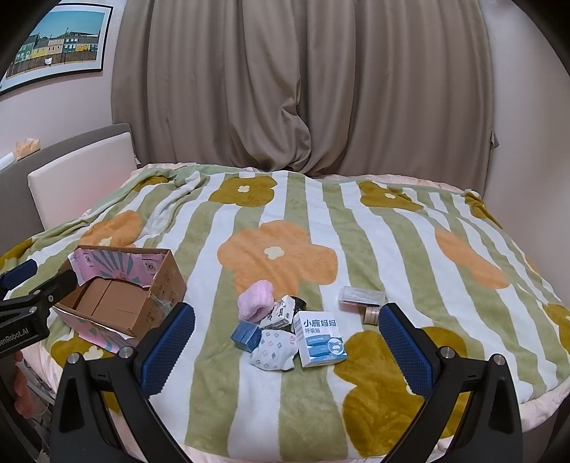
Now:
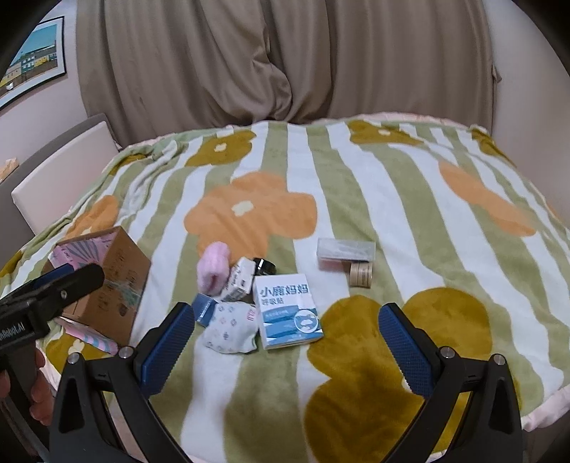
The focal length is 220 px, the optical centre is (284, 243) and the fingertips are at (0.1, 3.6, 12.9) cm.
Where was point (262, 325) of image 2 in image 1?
[305, 347]
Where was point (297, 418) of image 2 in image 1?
[338, 413]
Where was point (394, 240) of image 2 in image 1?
[396, 291]
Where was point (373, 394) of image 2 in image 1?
[387, 396]
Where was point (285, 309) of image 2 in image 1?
[322, 336]
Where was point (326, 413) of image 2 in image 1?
[357, 409]
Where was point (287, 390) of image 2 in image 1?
[324, 396]
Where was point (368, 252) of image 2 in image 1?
[378, 299]
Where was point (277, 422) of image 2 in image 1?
[322, 418]
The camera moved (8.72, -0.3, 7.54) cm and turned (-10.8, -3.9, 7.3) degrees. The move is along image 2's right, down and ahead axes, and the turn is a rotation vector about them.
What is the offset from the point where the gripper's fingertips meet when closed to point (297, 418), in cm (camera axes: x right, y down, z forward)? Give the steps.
Match in image 1: (338, 413)
Lens distortion: too large to triangulate
Depth by eye ≈ 14.8 cm
Right of the camera ≈ 1.2 cm
Down from the camera ≈ 15.5 cm
Offset = (right, down, depth) - fingertips = (1.2, 15.5, 14.8) - (0.1, 3.6, 12.9) = (1.1, 11.9, 1.9) cm
Between the fingers? no
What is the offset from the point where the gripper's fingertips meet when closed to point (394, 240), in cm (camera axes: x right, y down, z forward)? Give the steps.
Match in image 1: (396, 291)
Lens distortion: too large to triangulate
Depth by eye ≈ 31.9 cm
Right of the camera ≈ 17.5 cm
Down from the camera ≈ -0.5 cm
Offset = (right, down, depth) - fingertips = (17.5, -0.5, 31.9) - (0.1, 3.6, 12.9) = (17.4, -4.1, 19.0) cm
Between the fingers? no
